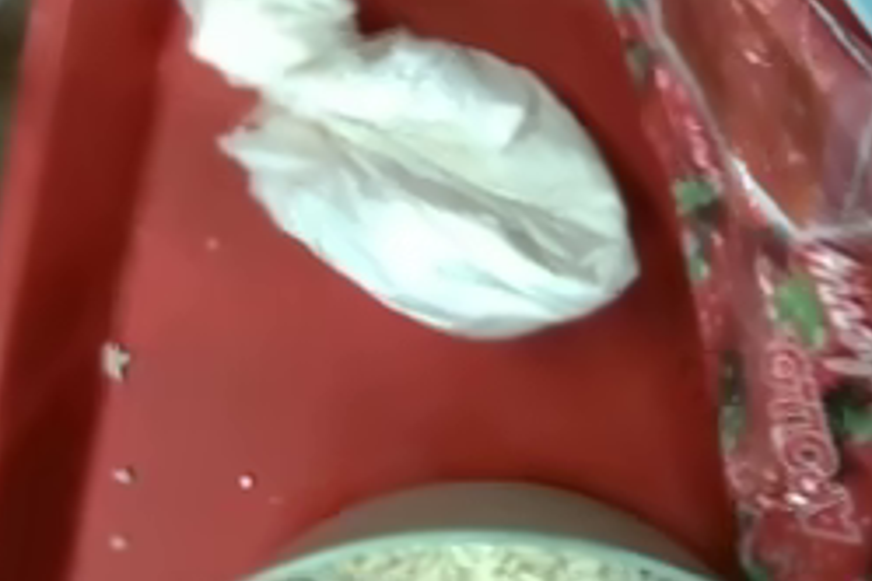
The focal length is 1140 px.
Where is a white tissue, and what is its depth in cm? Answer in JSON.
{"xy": [390, 148], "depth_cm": 15.3}
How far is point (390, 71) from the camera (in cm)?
15.1
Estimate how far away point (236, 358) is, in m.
0.178
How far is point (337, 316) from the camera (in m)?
0.178
